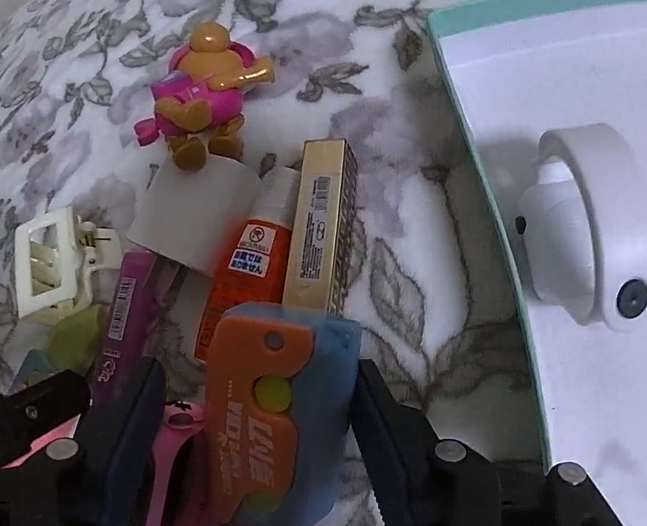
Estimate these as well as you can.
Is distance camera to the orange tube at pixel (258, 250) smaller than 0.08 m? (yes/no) No
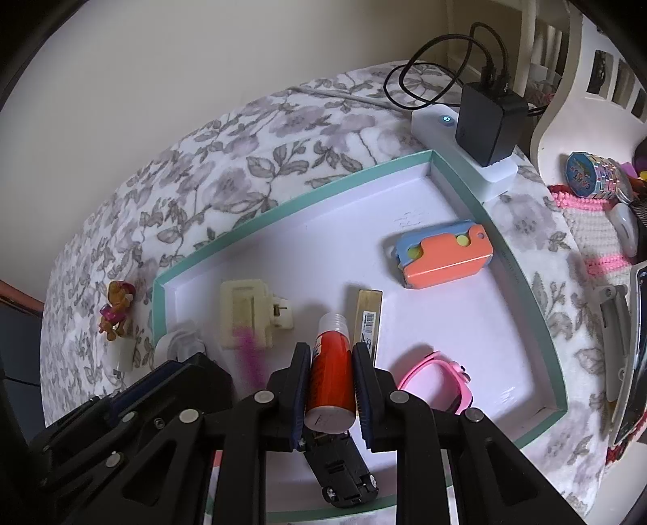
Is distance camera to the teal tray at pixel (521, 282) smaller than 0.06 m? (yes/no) No
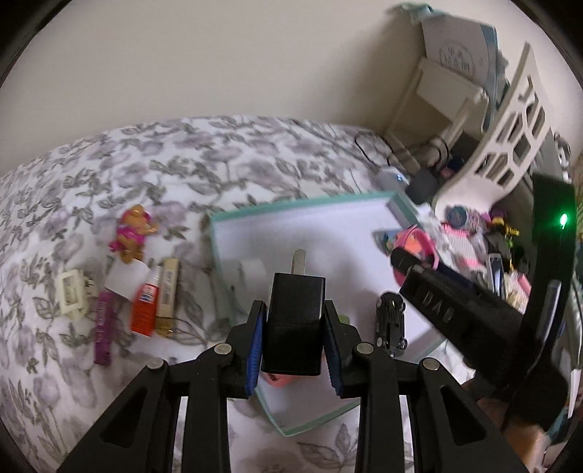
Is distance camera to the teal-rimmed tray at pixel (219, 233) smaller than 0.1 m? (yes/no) No
